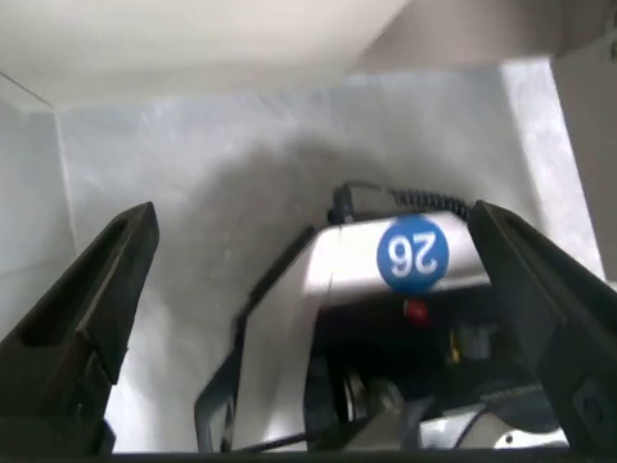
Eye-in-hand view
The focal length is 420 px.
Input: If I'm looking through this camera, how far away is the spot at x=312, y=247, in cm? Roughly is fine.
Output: 51
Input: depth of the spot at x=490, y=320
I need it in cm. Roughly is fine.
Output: 59
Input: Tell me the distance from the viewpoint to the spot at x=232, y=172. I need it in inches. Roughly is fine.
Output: 29
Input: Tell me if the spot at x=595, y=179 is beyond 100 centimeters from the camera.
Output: Nope.
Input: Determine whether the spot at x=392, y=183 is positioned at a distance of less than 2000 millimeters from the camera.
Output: Yep.
